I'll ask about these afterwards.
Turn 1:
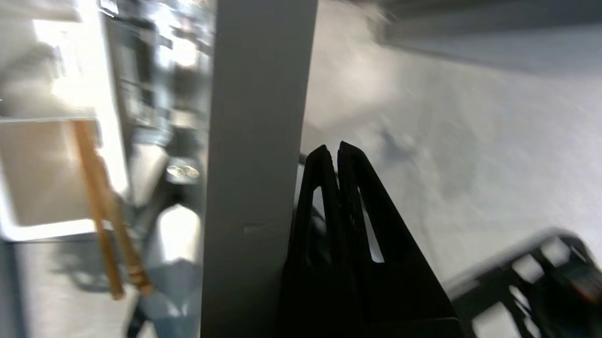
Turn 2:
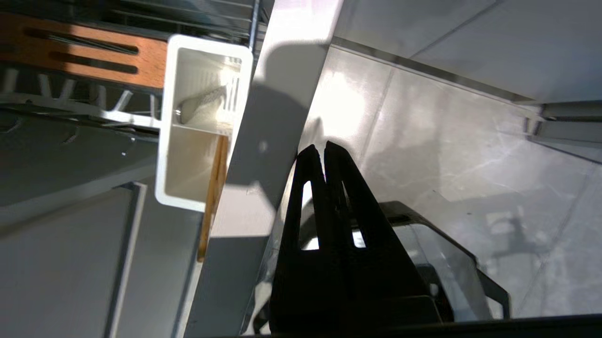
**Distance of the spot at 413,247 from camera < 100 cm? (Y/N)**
Y.

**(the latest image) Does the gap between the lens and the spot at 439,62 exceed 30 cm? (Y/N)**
Y.

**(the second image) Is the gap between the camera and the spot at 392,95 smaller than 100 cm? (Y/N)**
Y.

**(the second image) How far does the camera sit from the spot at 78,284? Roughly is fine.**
About 39 cm.

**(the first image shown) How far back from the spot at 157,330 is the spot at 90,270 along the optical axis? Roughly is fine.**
About 12 cm.

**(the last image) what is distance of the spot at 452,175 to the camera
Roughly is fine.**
About 85 cm.

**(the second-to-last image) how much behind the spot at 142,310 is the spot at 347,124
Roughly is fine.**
About 21 cm.

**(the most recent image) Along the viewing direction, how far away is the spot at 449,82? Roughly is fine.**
About 81 cm.

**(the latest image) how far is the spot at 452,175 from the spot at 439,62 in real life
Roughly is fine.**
About 34 cm.

